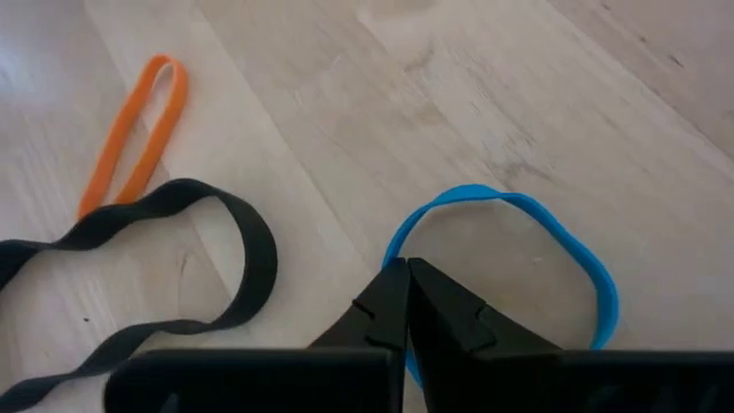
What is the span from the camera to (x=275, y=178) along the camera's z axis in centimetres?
13.1

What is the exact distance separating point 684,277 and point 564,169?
3.9 cm

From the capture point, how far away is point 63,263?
0.506ft

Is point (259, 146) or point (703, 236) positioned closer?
point (703, 236)

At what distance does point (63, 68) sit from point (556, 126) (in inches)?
8.59

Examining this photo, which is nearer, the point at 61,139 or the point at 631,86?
the point at 631,86

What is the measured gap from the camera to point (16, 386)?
0.144 metres

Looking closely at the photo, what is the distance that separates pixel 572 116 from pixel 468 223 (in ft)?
0.140

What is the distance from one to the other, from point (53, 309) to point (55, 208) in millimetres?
44

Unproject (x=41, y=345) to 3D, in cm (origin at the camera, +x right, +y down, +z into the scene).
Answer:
(-13.3, 5.5, 14.9)

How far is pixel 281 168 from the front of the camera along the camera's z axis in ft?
0.432

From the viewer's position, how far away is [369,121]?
12.5 cm

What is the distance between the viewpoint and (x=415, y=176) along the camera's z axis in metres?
0.117

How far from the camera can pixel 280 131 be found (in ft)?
0.442

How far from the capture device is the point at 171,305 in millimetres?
135

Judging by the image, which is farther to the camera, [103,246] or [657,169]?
[103,246]

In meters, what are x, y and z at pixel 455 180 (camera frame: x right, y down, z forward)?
(0.026, -0.009, 0.113)

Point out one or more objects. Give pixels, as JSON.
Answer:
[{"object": "small blue band", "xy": [505, 207]}]
